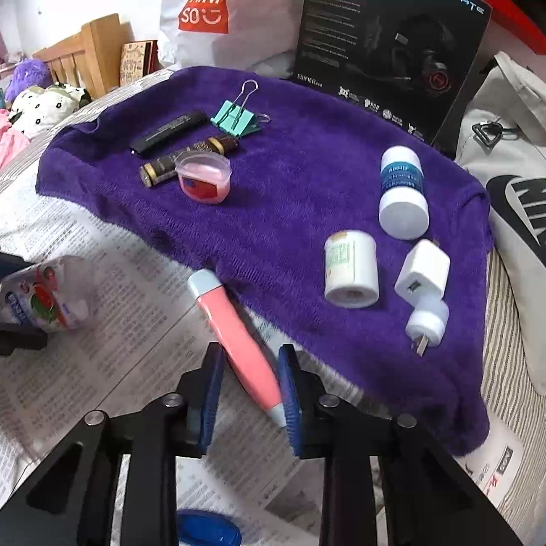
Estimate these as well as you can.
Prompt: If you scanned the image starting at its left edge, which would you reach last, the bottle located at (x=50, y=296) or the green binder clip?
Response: the green binder clip

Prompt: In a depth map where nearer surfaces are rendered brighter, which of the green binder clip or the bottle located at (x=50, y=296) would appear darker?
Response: the green binder clip

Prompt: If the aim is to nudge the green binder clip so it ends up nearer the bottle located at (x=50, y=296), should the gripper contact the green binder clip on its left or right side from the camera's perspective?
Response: right

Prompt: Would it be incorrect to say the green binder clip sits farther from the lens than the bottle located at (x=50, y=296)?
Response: no

